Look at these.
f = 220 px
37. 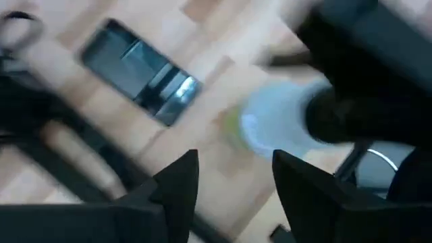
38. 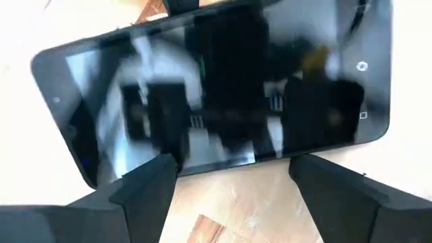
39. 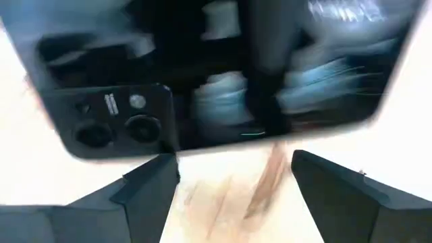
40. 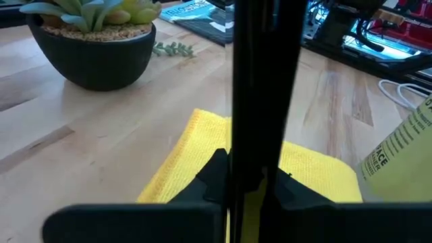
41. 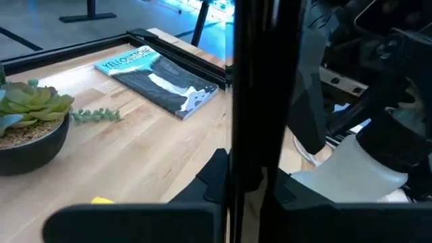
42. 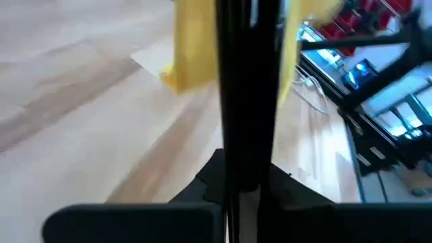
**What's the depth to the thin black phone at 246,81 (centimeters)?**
5.7 centimetres

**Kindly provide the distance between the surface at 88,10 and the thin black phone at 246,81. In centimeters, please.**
31.2 centimetres

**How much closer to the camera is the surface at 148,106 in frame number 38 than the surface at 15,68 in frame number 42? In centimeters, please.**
8.4 centimetres

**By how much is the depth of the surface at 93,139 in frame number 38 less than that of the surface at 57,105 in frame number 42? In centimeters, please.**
8.3 centimetres

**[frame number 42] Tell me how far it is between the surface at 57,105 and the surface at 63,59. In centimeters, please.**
5.6 centimetres

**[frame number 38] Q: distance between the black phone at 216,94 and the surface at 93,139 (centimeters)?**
6.1 centimetres

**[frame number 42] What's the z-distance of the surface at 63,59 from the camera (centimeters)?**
21.0 centimetres

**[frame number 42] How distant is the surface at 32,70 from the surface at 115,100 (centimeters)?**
6.9 centimetres

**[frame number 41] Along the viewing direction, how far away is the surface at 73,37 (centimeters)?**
189.9 centimetres

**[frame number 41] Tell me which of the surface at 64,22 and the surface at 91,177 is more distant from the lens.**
The surface at 64,22

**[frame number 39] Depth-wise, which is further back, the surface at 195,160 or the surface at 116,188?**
The surface at 195,160

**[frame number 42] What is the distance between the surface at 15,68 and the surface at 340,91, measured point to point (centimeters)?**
70.3 centimetres

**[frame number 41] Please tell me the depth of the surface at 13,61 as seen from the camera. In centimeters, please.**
34.8 centimetres

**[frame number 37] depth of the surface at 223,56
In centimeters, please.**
33.9 centimetres

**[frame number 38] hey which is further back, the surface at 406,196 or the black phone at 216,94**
The black phone at 216,94

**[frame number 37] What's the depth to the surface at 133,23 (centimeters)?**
30.4 centimetres

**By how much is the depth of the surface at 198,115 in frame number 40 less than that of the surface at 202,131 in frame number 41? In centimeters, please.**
21.8 centimetres

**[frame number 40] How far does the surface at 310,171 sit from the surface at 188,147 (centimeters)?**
10.9 centimetres

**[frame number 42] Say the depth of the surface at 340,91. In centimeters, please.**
64.0 centimetres

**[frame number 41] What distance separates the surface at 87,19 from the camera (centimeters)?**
223.2 centimetres

